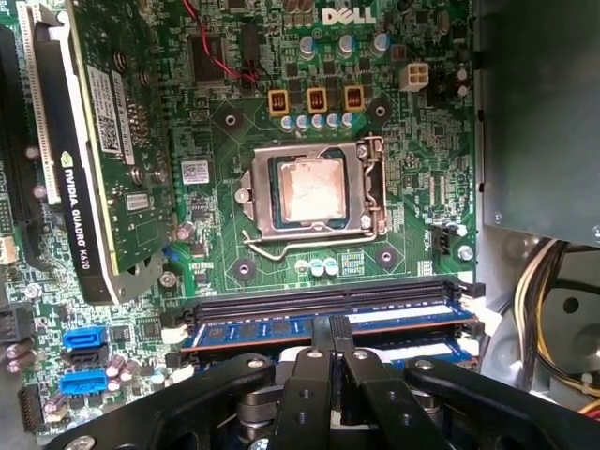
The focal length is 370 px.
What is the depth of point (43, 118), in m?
0.163
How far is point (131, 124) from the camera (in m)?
0.136
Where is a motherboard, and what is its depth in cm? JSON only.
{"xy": [226, 150], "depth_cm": 18.4}
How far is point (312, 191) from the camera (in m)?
0.185
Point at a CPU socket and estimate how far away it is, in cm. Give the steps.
Location: (311, 191)
Endpoints: (240, 203), (384, 189)
Size in pixels = √((384 - 240)² + (203 - 189)²) = 145 px
Real size ≈ 7.4 cm
Distance = focal length · real size / size in pixels = 370 · 7.4 / 145 = 18.9 cm
